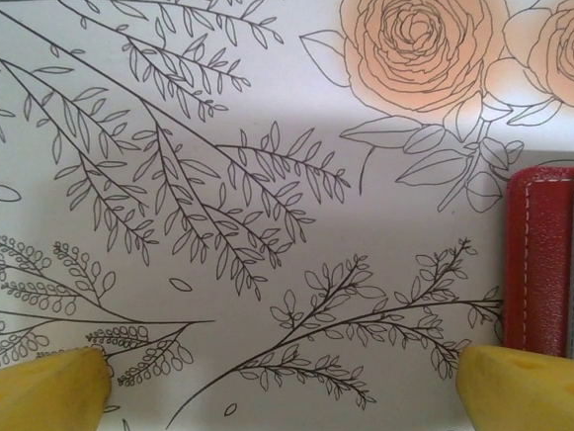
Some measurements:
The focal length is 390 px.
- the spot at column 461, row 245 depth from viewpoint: 95 mm
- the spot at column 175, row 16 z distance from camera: 91 mm
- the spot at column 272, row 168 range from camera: 93 mm
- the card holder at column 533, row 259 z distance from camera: 89 mm
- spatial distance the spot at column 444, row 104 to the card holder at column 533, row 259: 42 mm
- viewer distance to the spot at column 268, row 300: 94 mm
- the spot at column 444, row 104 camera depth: 93 mm
